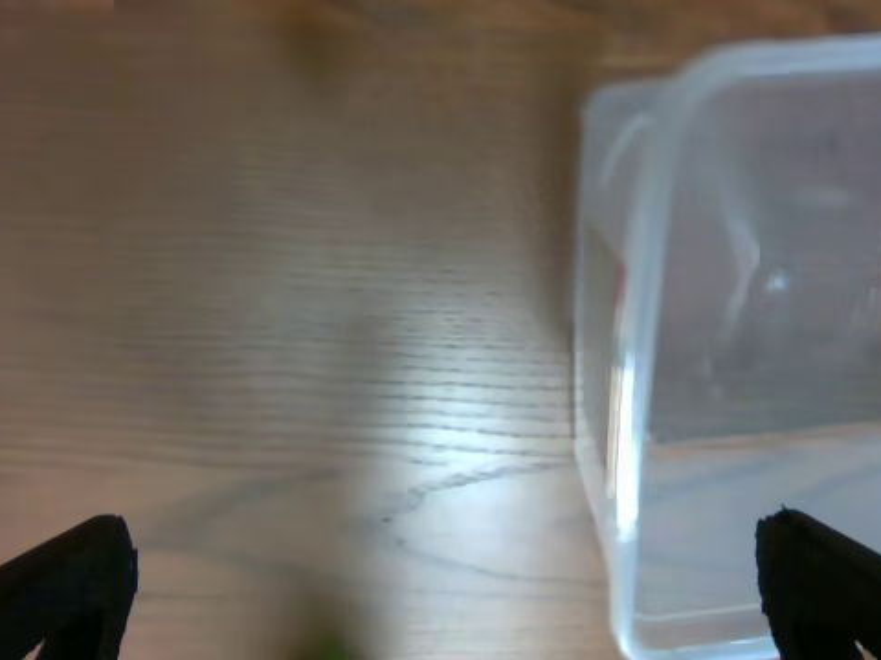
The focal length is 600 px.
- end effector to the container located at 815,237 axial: 7 in
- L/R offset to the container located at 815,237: 6 in right
